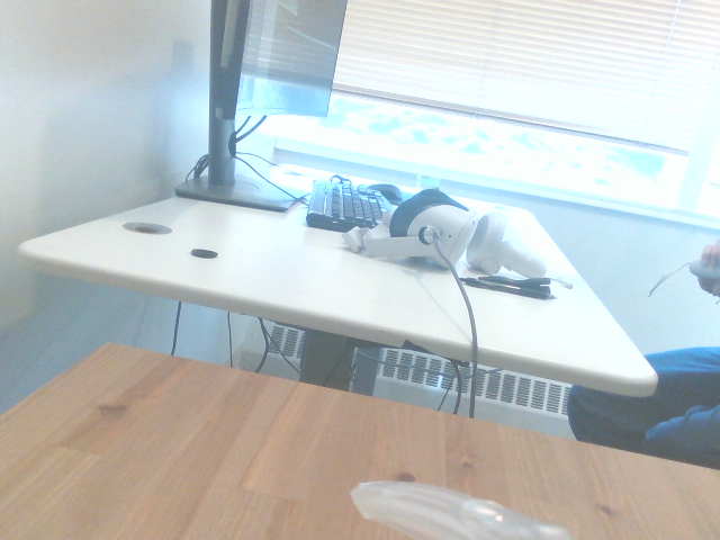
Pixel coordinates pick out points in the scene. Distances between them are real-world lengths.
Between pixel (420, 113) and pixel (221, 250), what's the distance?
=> 4.9 feet
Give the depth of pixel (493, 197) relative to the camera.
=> 7.5 feet
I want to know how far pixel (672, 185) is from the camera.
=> 7.4 feet
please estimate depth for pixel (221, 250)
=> 3.2 feet
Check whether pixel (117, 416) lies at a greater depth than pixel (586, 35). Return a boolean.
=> false
